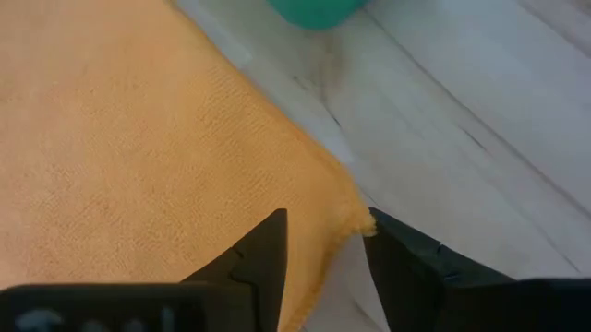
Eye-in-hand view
the point at x=116, y=58 rearward offset from the point at x=412, y=268: 7.9 cm
the point at x=358, y=140 depth from viewpoint: 13.5 cm
depth of the point at x=20, y=87: 14.8 cm
